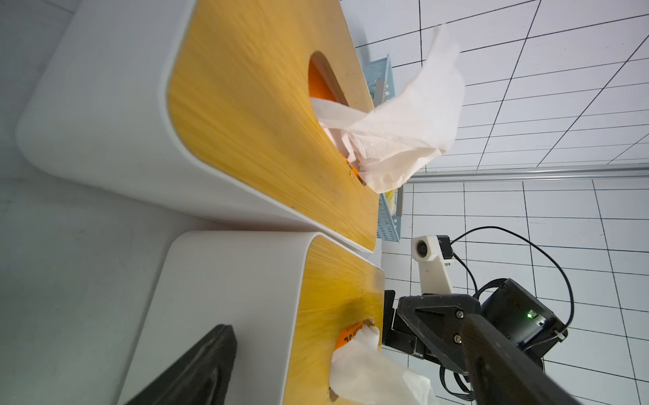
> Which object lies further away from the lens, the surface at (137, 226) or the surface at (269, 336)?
The surface at (137, 226) is further away.
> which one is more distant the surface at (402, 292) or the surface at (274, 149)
The farther one is the surface at (402, 292).
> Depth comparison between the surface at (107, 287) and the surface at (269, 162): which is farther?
The surface at (107, 287) is more distant.
